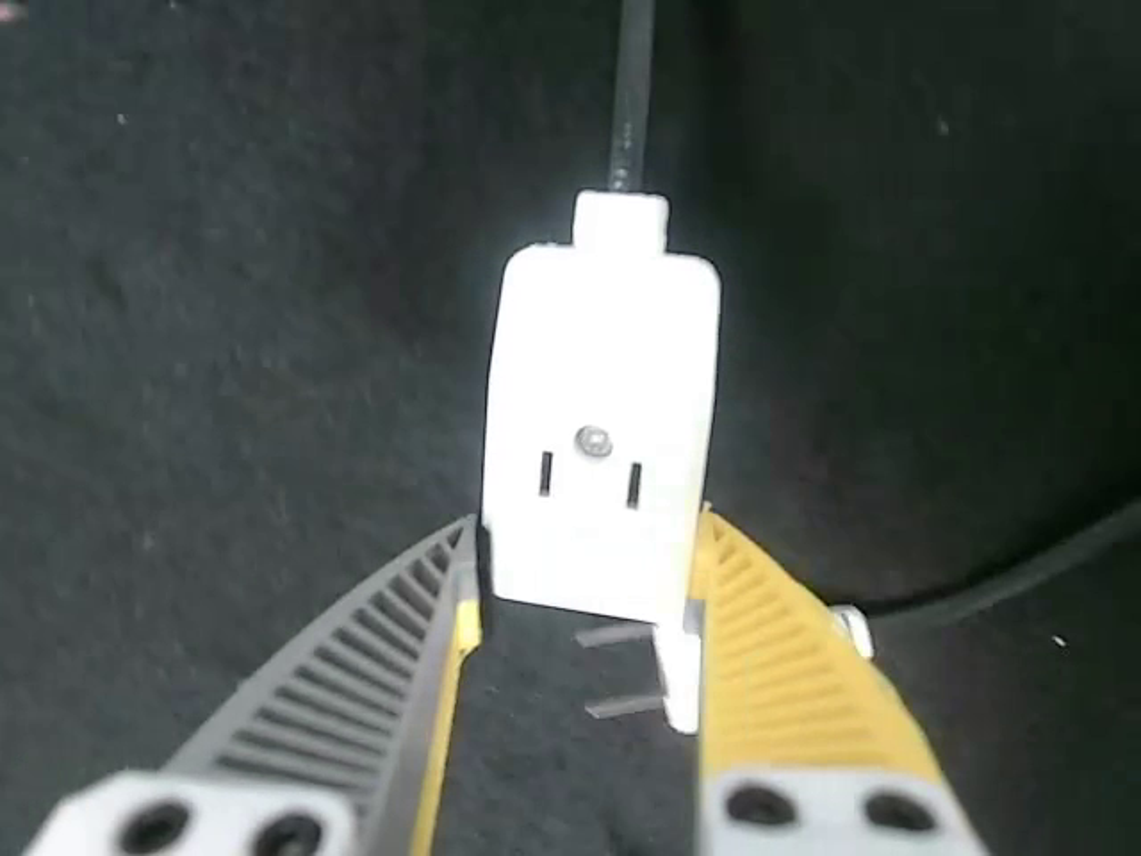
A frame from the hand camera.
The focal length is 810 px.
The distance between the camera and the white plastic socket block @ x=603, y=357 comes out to 10.7 centimetres.
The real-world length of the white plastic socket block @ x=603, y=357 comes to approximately 5.7 centimetres.
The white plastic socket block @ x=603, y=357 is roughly 3.0 centimetres across.
